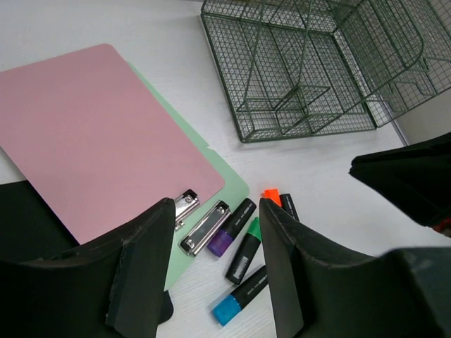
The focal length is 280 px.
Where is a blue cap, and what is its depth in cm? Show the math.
Pixel: (227, 309)
Endpoints: (216, 319), (236, 301)
Apparent size = √((236 - 216)² + (319 - 301)²) = 27 px
True size ≈ 3.4 cm
Distance = focal length · true size / apparent size = 280 · 3.4 / 27 = 35.3 cm
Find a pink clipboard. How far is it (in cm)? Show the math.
Pixel: (87, 133)
Endpoints: (37, 190), (153, 96)
Apparent size = √((153 - 37)² + (190 - 96)²) = 149 px
True size ≈ 21.7 cm
Distance = focal length · true size / apparent size = 280 · 21.7 / 149 = 40.8 cm
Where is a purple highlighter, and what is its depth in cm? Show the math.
Pixel: (237, 221)
Endpoints: (212, 252), (252, 201)
Apparent size = √((252 - 212)² + (252 - 201)²) = 65 px
True size ≈ 10.2 cm
Distance = focal length · true size / apparent size = 280 · 10.2 / 65 = 43.9 cm
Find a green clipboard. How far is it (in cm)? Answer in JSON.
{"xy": [235, 190], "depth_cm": 45.3}
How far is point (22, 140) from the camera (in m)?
0.347
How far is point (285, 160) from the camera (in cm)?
52.2
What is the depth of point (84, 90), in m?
0.406
